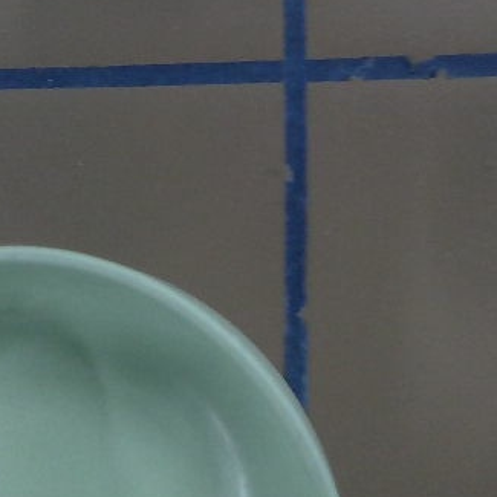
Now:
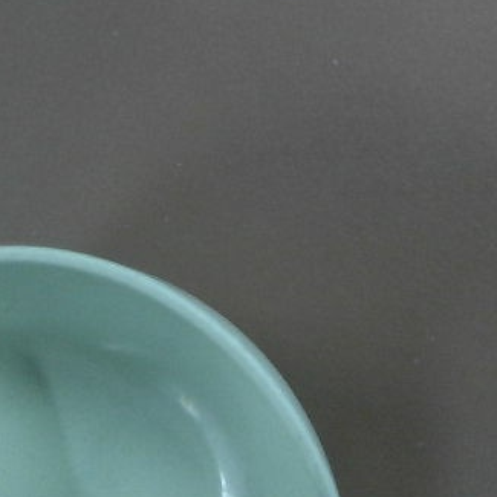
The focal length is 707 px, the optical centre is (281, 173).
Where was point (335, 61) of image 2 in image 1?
[79, 165]
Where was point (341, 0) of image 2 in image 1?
[84, 128]
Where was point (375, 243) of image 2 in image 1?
hidden
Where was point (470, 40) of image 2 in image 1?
[156, 155]
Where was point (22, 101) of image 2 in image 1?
out of view
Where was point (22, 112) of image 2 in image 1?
out of view
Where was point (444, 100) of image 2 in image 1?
[139, 191]
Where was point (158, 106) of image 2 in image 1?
out of view
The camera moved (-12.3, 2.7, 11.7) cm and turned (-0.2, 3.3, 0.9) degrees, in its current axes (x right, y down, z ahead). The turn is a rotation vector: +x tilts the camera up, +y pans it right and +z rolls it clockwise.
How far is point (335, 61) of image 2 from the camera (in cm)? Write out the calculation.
Same point in image 1: (79, 165)
Lens distortion: small
With the camera's turn undone = (79, 165) rotated by (0.2, -3.3, -0.9) degrees = (34, 166)
Shift in x = 34 - 335 = -301 px
Pixels from centre = 34 - 281 = -247 px
Depth = (focal length * move right - pixels from centre * move ahead) / shift = (707 * (-12.3) - (-247) * 11.7) / (-301) = (-8696.1 - (-2889.9)) / (-301) = -5806.2 / (-301) = 19.3 cm
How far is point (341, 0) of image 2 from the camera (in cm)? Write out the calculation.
Same point in image 1: (84, 128)
Lens distortion: small
With the camera's turn undone = (84, 128) rotated by (0.2, -3.3, -0.9) degrees = (39, 128)
Shift in x = 39 - 341 = -302 px
Pixels from centre = 39 - 281 = -242 px
Depth = (focal length * move right - pixels from centre * move ahead) / shift = (707 * (-12.3) - (-242) * 11.7) / (-302) = (-8696.1 - (-2831.4)) / (-302) = -5864.7 / (-302) = 19.4 cm
